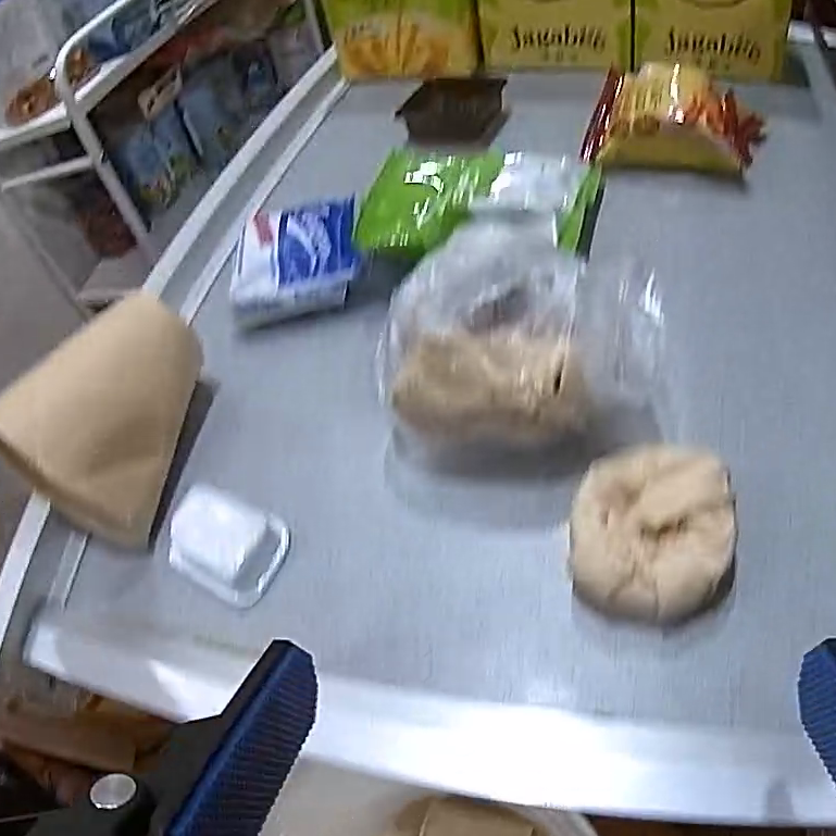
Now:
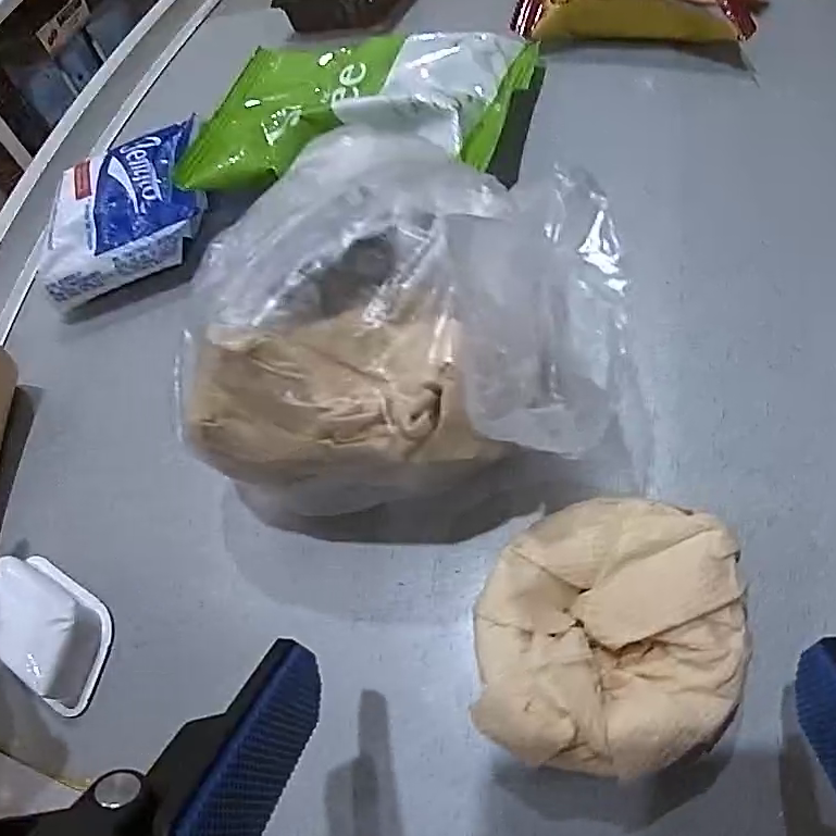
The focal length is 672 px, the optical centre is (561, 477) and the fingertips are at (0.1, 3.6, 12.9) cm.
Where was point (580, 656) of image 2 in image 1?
[636, 529]
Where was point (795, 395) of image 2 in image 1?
[768, 400]
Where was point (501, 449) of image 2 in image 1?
[586, 417]
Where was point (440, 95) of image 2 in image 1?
[540, 204]
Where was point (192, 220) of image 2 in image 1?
[356, 272]
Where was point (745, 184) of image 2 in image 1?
[740, 269]
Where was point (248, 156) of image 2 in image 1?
[404, 231]
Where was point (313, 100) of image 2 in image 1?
[444, 196]
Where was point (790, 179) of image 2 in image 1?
[772, 267]
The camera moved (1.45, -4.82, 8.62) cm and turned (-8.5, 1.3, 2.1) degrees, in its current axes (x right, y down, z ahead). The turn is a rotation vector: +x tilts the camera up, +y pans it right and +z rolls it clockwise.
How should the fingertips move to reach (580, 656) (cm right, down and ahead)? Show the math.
Same point in image 1: (636, 529)
Lens distortion: small
With the camera's turn undone = (636, 529) rotated by (8.5, -1.3, -2.1) degrees = (621, 427)
Disparity in y = 427 − 656 = -229 px
Pixels from centre = 427 − 477 = -50 px
Depth = (focal length × move down − pixels from centre × move ahead) / disparity = (672 × (-4.82) − (-50) × 8.62) / (-229) = (-3239.04 − (-431)) / (-229) = -2808.04 / (-229) = 12.3 cm
Right of the camera = (x − centre x) × depth / focal length = (580 − 561) × 12.3 / 672 = 0.3 cm
Down from the camera = (y − centre y) × depth / focal length = (656 − 477) × 12.3 / 672 = 3.3 cm
From the fingertips = (right, down, depth) − fingertips = (0.3, 3.3, 12.3) − (0.1, 3.6, 12.9) = (0.2, -0.3, -0.6) cm
Is that point where the fingertips would close? yes
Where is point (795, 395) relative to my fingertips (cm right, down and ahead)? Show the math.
Same point in image 1: (768, 400)
Lens distortion: small
With the camera's turn undone = (768, 400) rotated by (8.5, -1.3, -2.1) degrees = (752, 290)
Disparity in y = 290 − 395 = -105 px
Pixels from centre = 290 − 477 = -187 px
Depth = (focal length × move down − pixels from centre × move ahead) / disparity = (672 × (-4.82) − (-187) × 8.62) / (-105) = (-3239.04 − (-1611.94)) / (-105) = -1627.1 / (-105) = 15.5 cm
Right of the camera ≈ 5.7 cm
Down from the camera ≈ -2.0 cm
From the fingertips = (right, down, depth) − fingertips = (5.7, -2.0, 15.5) − (0.1, 3.6, 12.9) = (5.6, -5.6, 2.6) cm
Is that point where the fingertips would close? no
